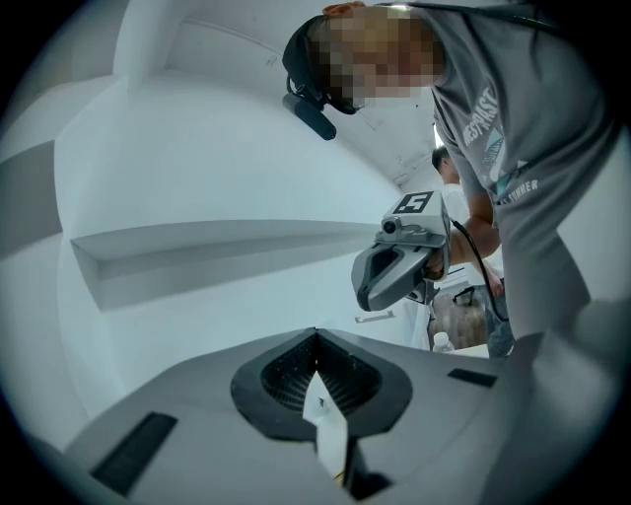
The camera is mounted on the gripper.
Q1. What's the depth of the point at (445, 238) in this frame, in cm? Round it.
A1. Close to 15 cm.

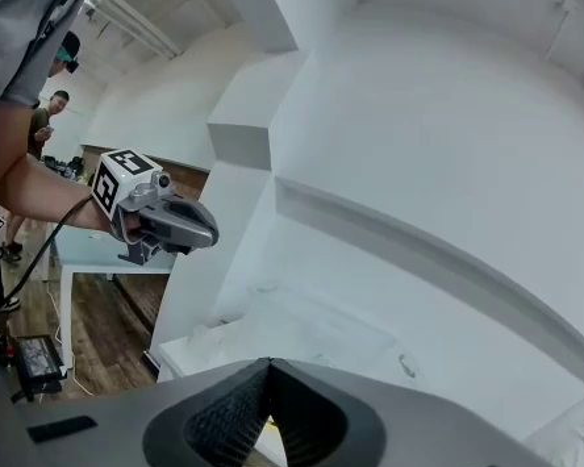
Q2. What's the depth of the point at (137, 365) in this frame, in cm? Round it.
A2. Close to 94 cm.

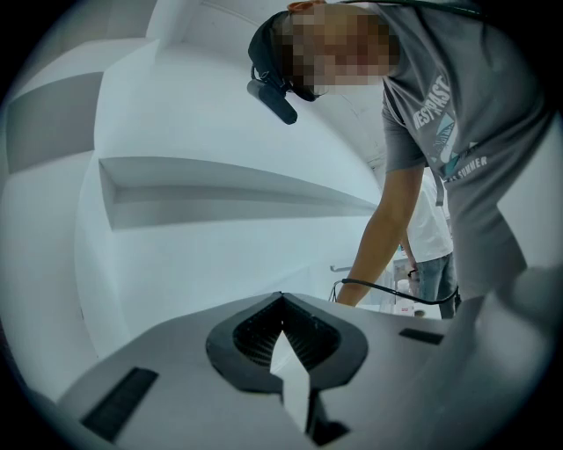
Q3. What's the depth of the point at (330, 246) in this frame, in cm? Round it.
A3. Close to 95 cm.

